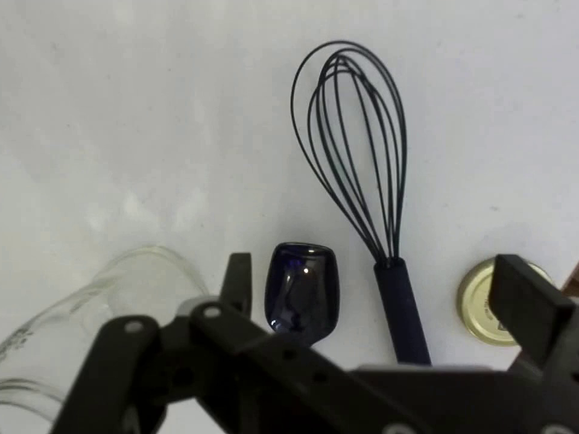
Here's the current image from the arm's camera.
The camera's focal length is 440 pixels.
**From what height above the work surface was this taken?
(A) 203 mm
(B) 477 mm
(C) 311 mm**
C

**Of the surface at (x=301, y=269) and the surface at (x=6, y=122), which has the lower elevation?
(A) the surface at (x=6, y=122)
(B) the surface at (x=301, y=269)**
A

